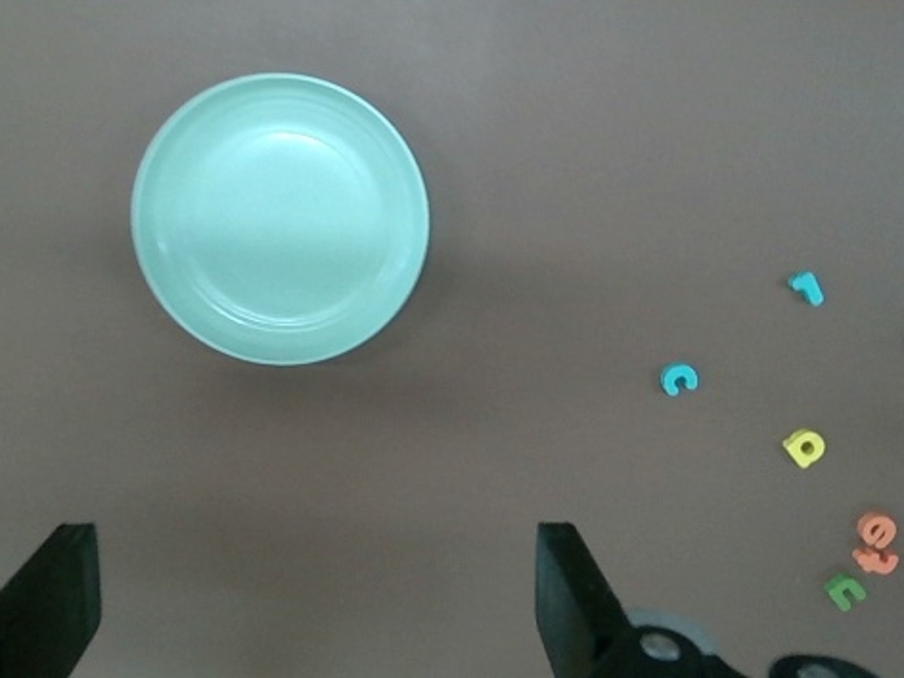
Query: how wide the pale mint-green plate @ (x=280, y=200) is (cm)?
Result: 19.8
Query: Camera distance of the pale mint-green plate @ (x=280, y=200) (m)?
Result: 0.515
